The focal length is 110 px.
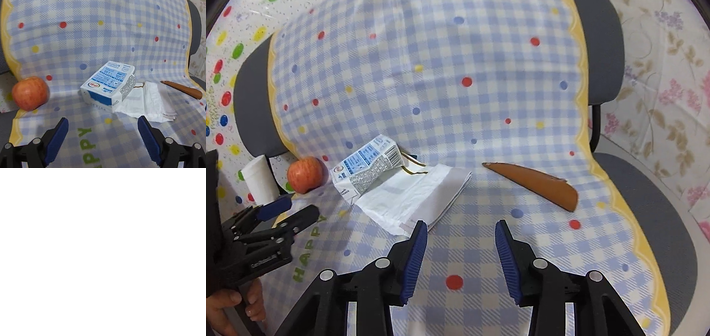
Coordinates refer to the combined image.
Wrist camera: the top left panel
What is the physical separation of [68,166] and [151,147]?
4.52 inches

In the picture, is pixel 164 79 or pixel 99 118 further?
pixel 164 79

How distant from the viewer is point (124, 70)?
0.22 meters

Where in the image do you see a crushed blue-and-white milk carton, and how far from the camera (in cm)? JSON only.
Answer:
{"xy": [108, 86], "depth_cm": 19.0}

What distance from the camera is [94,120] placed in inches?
7.08

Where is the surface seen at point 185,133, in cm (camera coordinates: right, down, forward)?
(15.5, 8.9, 14.8)

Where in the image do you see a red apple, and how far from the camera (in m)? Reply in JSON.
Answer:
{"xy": [30, 93], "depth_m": 0.171}

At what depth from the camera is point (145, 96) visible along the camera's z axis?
23.8 cm

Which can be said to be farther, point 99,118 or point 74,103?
point 74,103

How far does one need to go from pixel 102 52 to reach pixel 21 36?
173 mm

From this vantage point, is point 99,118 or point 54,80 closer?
point 99,118

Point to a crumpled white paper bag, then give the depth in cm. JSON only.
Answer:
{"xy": [147, 104], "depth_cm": 21.3}

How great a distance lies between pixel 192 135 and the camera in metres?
0.14

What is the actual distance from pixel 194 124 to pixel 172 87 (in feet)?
0.46

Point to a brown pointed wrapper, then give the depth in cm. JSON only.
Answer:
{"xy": [183, 89], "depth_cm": 26.8}

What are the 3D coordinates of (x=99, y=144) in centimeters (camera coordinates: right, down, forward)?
(-0.5, 8.7, 14.4)

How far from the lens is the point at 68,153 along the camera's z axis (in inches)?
5.13

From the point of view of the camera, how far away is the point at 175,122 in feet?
0.55

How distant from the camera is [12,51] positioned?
0.507ft

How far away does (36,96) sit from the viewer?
0.590 feet

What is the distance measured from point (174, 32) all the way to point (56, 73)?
371 millimetres
